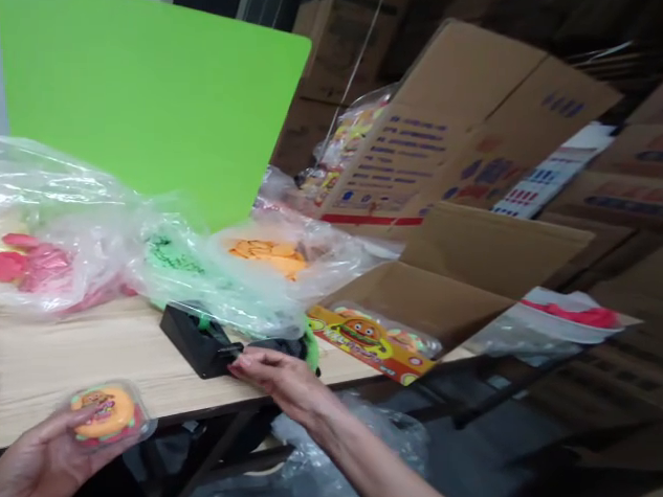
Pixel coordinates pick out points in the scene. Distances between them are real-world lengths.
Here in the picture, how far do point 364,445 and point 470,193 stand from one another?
1186mm

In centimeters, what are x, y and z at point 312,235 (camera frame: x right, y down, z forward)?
(-4.1, -4.5, 88.2)

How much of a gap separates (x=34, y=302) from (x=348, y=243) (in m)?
0.643

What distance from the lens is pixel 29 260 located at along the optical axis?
1.388 feet

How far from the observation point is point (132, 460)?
712 mm

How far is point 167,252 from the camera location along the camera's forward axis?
68.3 centimetres

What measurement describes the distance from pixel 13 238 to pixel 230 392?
0.506m

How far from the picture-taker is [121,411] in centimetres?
22.3

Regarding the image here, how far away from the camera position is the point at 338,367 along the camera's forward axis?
1.796ft

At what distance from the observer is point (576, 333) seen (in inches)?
40.45

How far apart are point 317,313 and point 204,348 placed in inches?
9.85

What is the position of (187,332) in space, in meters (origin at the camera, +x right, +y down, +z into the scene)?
(-0.181, 0.155, 0.426)

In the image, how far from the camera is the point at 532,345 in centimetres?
86.3

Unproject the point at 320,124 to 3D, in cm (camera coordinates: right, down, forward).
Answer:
(-9.6, -102.7, 246.0)

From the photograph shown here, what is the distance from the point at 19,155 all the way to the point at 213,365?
42.4 centimetres

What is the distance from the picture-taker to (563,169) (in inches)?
88.62

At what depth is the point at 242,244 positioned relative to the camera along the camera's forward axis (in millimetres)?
856
